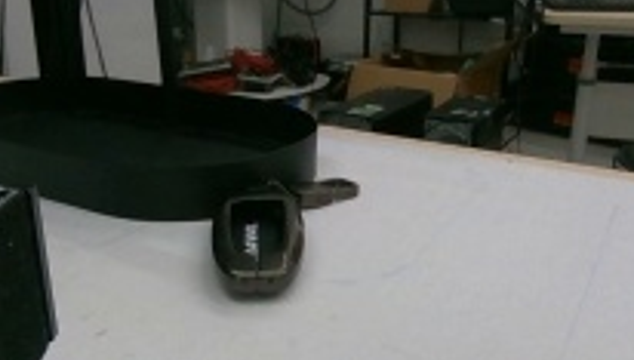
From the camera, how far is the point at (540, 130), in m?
2.857 metres
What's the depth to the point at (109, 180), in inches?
13.3 inches
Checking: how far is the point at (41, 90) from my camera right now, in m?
0.535 metres
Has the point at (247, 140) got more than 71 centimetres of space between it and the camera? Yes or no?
no
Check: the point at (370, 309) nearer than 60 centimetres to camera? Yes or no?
yes
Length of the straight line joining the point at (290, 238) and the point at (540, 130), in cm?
275.4 centimetres
